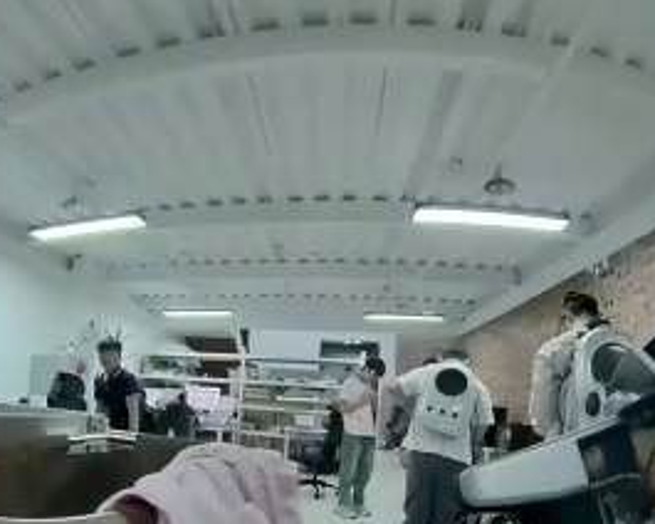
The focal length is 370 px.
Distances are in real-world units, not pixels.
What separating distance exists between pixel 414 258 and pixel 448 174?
1.740m

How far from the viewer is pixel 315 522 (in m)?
2.879

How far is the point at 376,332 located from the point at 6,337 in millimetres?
4850

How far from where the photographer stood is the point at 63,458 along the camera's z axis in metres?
0.399

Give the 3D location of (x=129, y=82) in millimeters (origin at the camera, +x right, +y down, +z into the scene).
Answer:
(-977, -1020, 1837)

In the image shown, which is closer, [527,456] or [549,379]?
[527,456]

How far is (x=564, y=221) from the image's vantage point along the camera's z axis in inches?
108.48

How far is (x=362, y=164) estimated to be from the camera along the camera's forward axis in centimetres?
302.2

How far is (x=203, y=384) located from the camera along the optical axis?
4879 mm

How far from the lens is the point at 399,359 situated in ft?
17.814

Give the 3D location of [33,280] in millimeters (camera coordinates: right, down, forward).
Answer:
(-3264, 8, 3450)

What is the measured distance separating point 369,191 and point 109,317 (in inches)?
161.35

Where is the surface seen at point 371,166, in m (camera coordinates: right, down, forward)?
(0.348, -0.736, 3.046)

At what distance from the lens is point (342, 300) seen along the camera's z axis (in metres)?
5.540

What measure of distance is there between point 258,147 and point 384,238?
1.903 metres

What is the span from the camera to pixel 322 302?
18.113 ft

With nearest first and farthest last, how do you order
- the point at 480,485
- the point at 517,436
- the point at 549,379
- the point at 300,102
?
the point at 480,485
the point at 549,379
the point at 300,102
the point at 517,436

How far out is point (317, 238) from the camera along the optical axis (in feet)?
13.969

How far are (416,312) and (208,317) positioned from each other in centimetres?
306.2

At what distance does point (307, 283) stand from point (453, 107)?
332.3 centimetres

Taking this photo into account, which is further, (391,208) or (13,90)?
(391,208)

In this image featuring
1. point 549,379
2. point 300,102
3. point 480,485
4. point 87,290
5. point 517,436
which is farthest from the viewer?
point 87,290

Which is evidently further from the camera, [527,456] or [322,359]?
[322,359]
